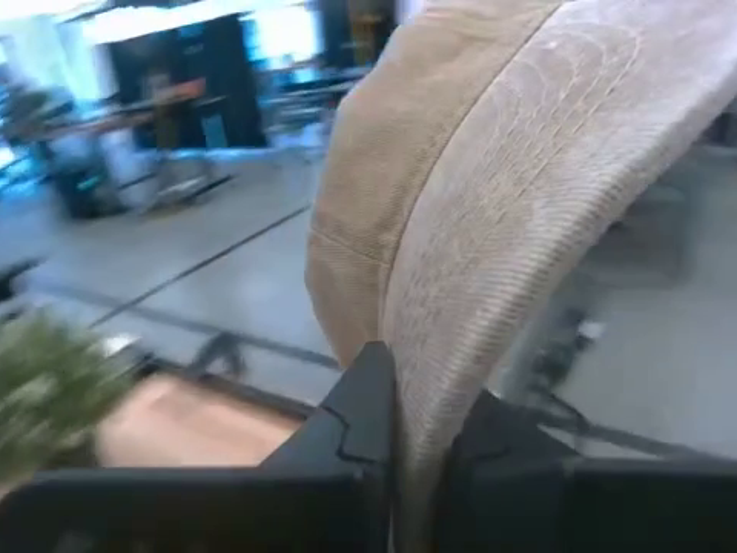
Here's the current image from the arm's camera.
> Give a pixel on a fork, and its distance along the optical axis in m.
No fork in view, so I can't say.
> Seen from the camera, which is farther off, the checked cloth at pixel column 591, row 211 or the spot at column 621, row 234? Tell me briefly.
No checked cloth in view, so I can't say.
> How far apart are the tan hat at pixel column 522, row 201 and the spot at column 89, row 294 in real space, point to point (m)? Tell me briefly.
3.59 m or so.
